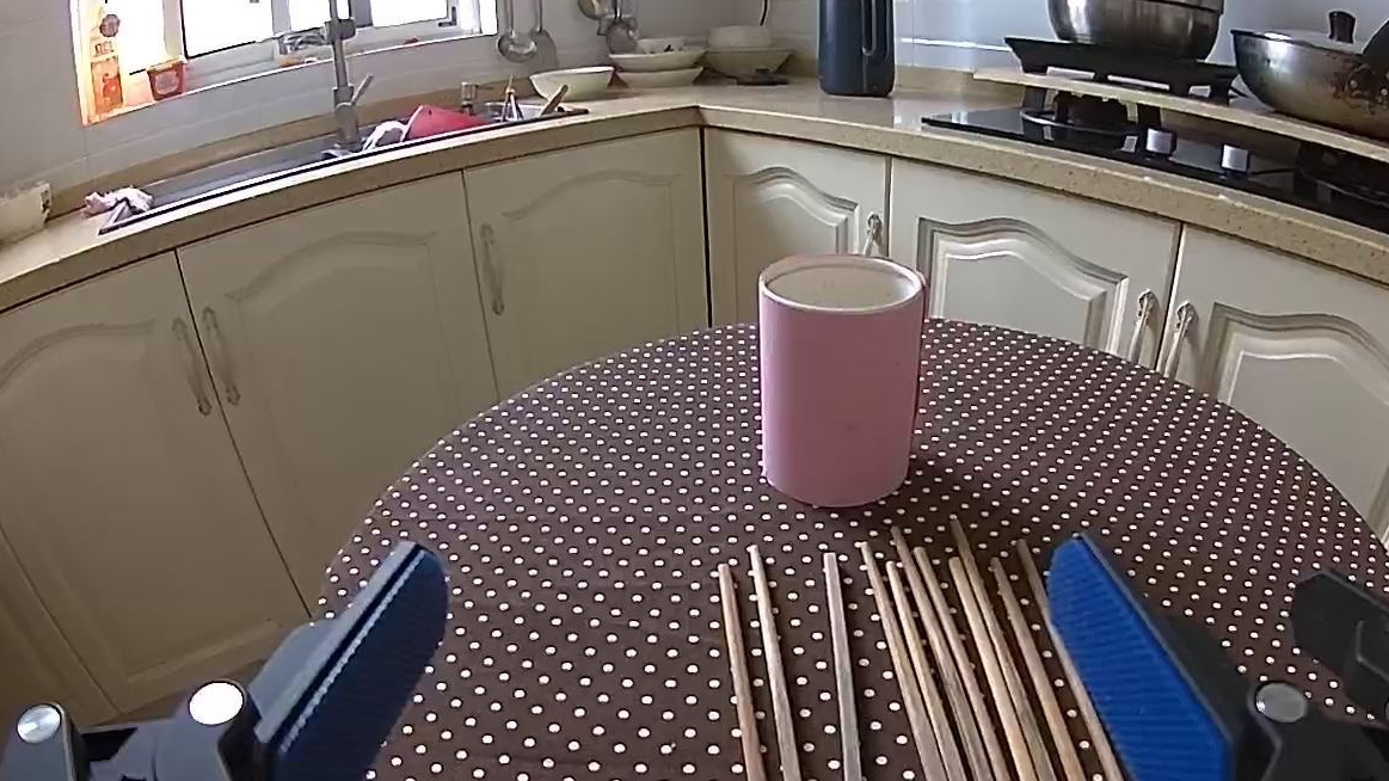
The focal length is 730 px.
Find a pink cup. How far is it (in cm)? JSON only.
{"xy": [842, 323], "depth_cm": 33.4}
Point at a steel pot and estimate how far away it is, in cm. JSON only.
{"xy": [1326, 80], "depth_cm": 60.7}
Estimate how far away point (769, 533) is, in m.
0.36
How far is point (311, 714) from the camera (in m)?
0.07
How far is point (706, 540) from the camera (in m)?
0.35
